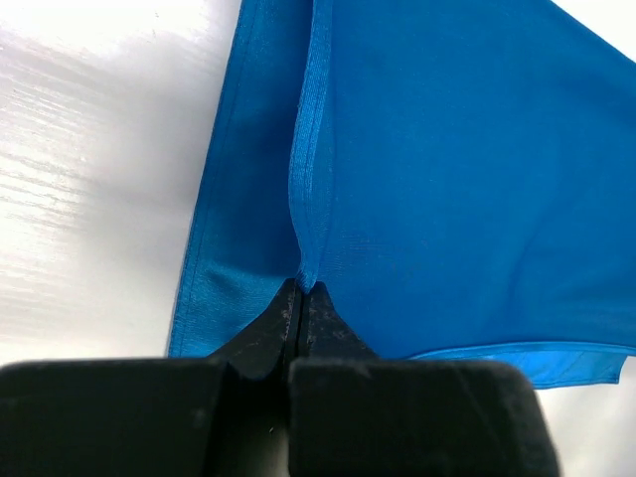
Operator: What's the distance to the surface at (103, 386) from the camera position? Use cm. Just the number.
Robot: 3.2
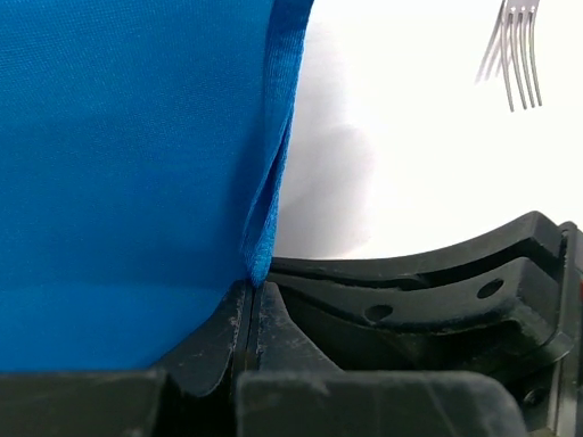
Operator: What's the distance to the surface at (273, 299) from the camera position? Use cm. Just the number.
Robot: 11.8
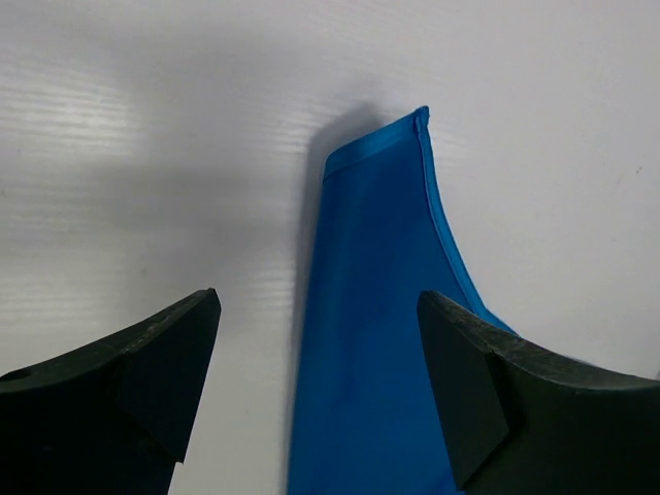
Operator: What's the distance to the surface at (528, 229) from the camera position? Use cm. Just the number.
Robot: 26.1
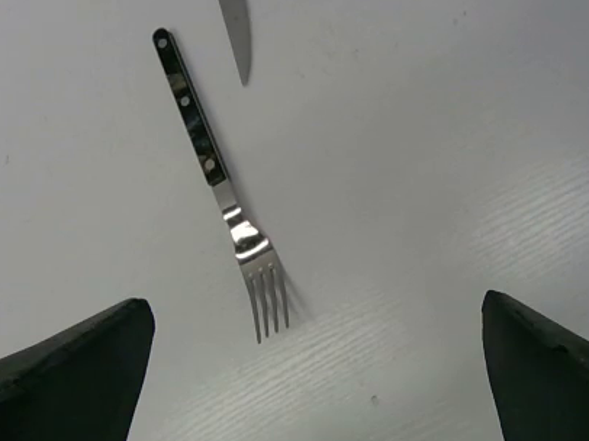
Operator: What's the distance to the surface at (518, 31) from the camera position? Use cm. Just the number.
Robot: 30.3
